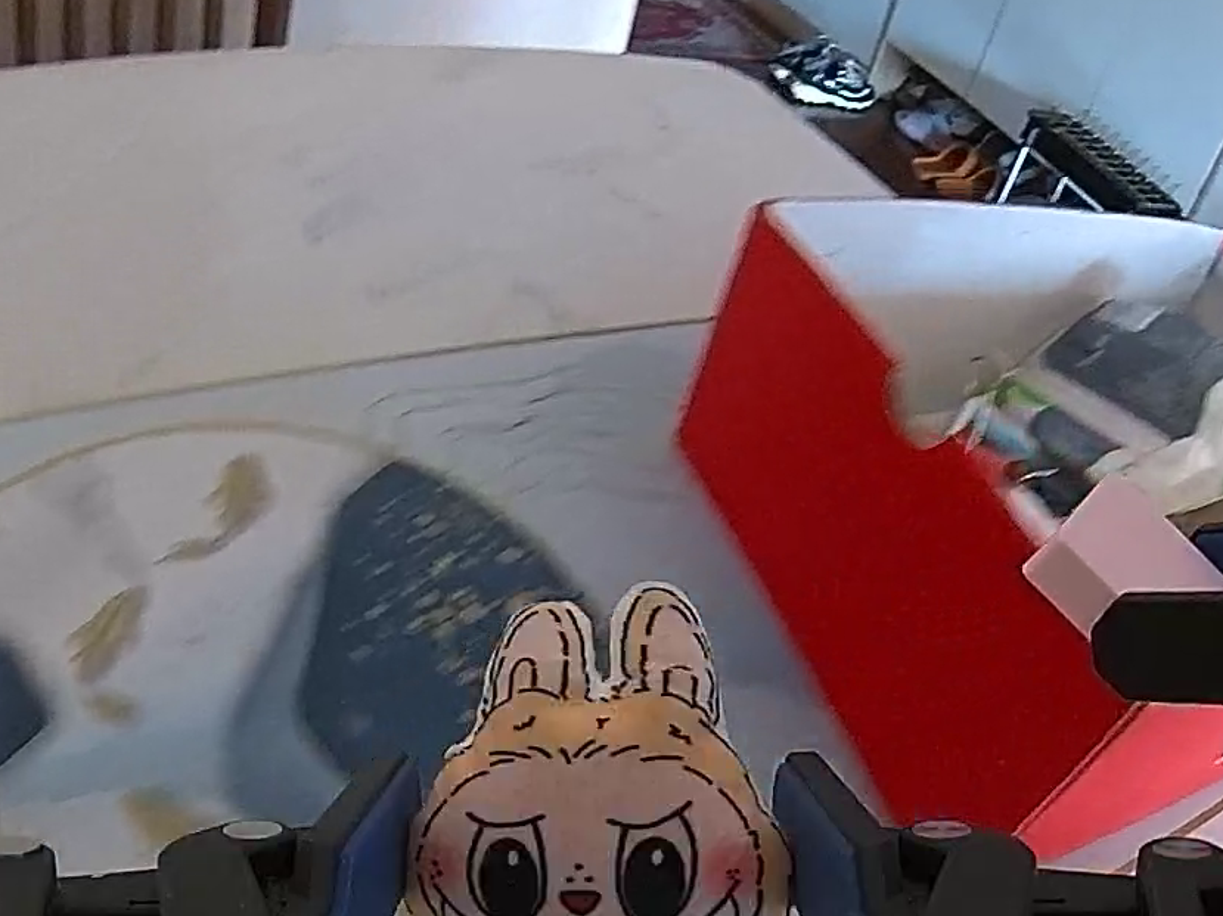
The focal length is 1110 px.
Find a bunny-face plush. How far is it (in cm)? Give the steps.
Position in the image: (595, 831)
Edge pixels: (424, 806), (745, 770)
Span in the image = √((745 − 424)² + (806 − 770)²) = 323 px
True span ≈ 4.1 cm
Distance from the camera = focal length × true span ÷ span in the image = 1110 × 4.1 ÷ 323 = 14.1 cm
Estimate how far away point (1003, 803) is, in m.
0.276
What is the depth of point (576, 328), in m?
0.468
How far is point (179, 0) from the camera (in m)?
1.058
